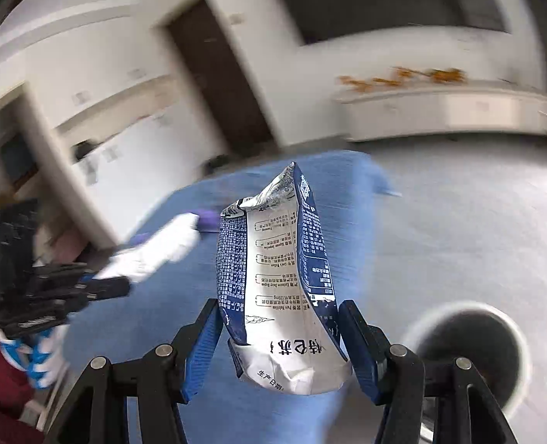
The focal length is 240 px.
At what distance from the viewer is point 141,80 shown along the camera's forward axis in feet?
6.08

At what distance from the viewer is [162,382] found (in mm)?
57

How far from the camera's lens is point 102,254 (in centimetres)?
216.1

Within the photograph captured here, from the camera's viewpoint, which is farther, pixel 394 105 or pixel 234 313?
pixel 394 105

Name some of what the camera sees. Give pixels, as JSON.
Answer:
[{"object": "bin", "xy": [474, 349]}, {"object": "tissue", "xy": [157, 253]}]

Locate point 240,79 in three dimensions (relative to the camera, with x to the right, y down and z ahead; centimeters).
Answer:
(-35.5, -150.5, 216.0)

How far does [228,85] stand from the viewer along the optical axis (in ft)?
7.38

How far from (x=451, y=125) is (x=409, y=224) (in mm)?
830

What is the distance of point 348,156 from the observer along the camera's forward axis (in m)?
0.42

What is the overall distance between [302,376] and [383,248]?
809 millimetres

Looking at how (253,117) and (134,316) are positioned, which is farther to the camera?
(253,117)

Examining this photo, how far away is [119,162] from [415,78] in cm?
233.1

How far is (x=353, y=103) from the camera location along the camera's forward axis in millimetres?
1219

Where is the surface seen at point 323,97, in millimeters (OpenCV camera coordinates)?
(346, -893, 1502)

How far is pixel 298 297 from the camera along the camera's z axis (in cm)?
10.0

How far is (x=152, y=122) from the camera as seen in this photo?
202.9cm

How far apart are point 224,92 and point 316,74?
131.2cm

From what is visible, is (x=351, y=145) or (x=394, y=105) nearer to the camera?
(x=394, y=105)
